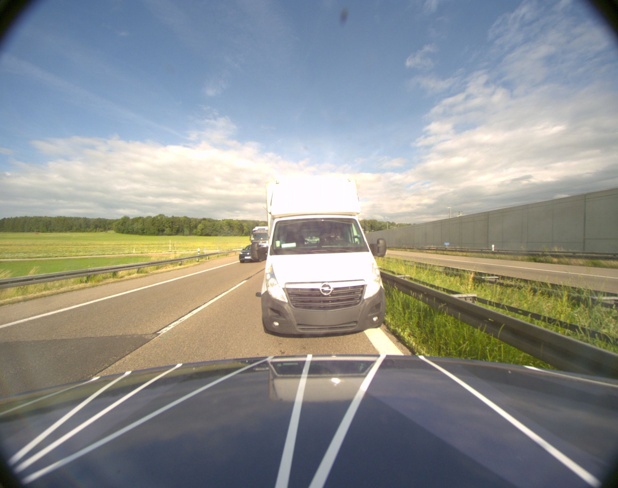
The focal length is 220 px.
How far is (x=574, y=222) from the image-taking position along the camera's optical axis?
20050 millimetres

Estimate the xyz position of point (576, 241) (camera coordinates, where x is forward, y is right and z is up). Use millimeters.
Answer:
(19845, 24384, 475)

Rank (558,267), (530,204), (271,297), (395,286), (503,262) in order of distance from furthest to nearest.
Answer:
(530,204)
(503,262)
(558,267)
(395,286)
(271,297)

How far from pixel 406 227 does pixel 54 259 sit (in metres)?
73.0

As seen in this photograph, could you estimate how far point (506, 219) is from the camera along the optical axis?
26.8m

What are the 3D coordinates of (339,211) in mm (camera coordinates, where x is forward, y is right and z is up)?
(4323, 581, 702)

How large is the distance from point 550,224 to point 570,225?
172 centimetres

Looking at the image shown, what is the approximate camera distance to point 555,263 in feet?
52.4

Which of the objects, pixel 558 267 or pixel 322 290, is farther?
pixel 558 267

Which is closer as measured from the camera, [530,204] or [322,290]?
[322,290]

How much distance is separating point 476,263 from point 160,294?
2036cm

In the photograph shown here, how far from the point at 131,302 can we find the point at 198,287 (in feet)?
7.88

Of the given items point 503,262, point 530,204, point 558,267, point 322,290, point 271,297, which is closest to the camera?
point 322,290

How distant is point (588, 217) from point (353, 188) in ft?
88.5

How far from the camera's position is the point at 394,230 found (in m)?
60.4

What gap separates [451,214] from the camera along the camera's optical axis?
68.2 m

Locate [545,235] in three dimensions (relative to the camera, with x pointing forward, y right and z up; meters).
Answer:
(22.46, 24.30, 1.11)

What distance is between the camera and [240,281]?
10.1 metres

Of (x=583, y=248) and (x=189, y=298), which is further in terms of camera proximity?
(x=583, y=248)

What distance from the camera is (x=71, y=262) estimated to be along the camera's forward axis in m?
37.1

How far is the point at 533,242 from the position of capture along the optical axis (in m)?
23.7

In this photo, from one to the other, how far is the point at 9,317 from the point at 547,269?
23555mm

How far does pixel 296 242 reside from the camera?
4996 mm
